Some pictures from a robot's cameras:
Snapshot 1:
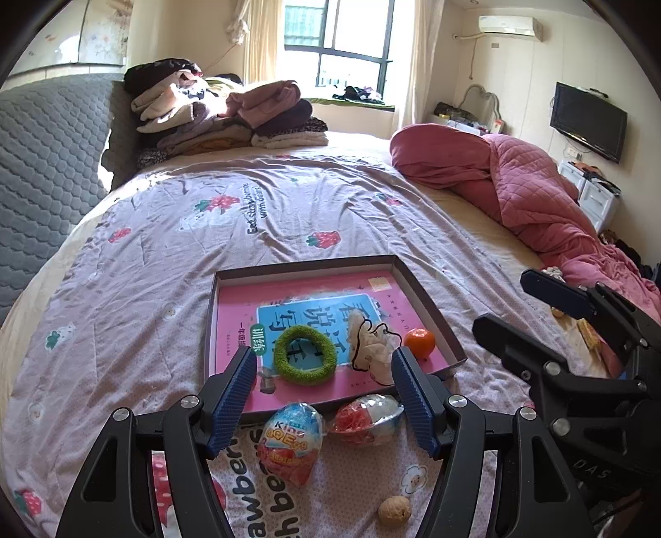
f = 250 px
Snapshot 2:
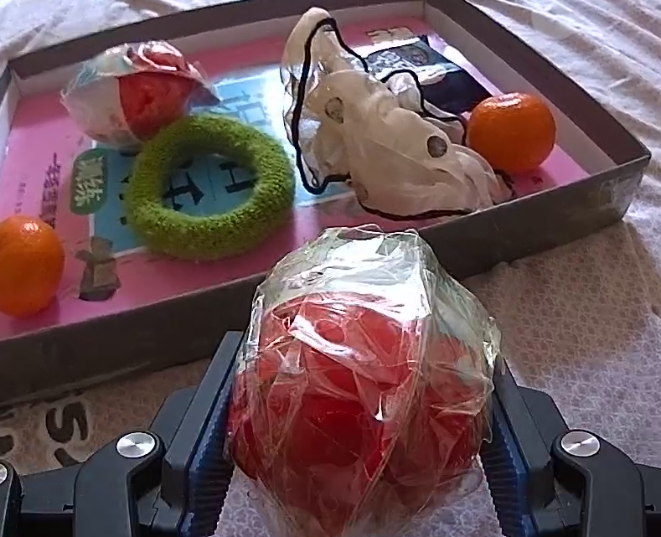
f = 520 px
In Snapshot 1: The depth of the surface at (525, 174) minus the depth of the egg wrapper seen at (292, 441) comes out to 42.8 cm.
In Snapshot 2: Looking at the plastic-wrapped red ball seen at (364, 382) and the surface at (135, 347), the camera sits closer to the plastic-wrapped red ball seen at (364, 382).
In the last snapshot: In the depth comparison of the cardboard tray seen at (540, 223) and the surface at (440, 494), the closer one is the surface at (440, 494).
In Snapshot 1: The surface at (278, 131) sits 104.3 cm from the camera.
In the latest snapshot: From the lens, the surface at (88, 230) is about 21.4 cm away.
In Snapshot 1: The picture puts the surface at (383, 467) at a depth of 20.0 cm.
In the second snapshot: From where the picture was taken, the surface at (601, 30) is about 34.4 cm away.
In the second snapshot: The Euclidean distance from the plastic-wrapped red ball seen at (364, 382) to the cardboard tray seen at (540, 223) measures 14.3 cm.
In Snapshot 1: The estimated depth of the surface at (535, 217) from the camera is 53.1 cm.
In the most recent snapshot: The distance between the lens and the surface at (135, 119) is 21.7 cm.
